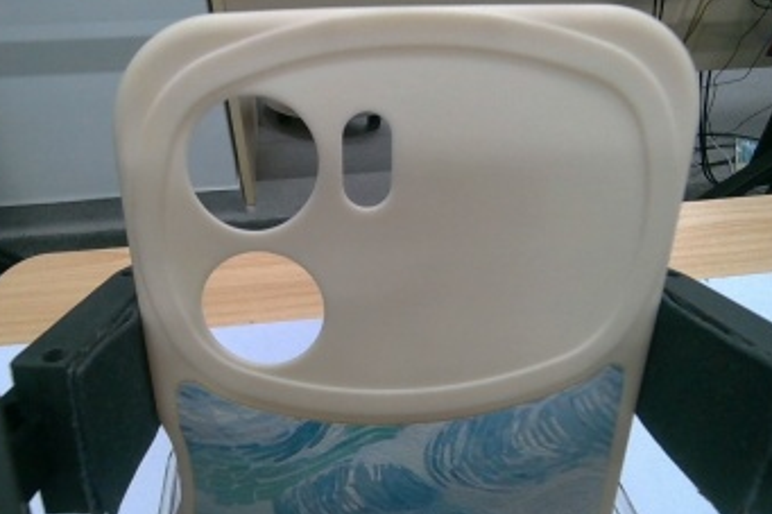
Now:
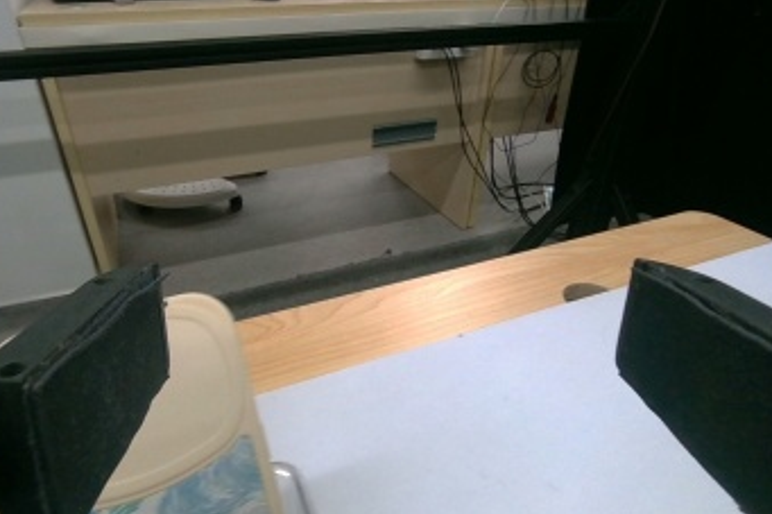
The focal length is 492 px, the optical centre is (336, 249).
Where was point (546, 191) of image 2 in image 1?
[739, 145]
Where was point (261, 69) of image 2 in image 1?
out of view
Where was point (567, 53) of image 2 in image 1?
out of view
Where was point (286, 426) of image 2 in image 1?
hidden
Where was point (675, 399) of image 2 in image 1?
on the gripper
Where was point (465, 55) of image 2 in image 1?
out of view
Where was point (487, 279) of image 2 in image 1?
[727, 219]
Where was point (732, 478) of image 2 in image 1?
on the gripper
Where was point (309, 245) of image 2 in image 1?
hidden
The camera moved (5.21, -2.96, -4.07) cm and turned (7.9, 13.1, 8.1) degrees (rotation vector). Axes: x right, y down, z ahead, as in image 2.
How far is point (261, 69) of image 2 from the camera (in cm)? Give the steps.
Same point in image 1: out of view, so can't triangulate
Depth ≈ 122.8 cm
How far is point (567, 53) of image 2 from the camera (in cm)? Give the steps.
Same point in image 1: out of view, so can't triangulate
Depth ≈ 156.3 cm
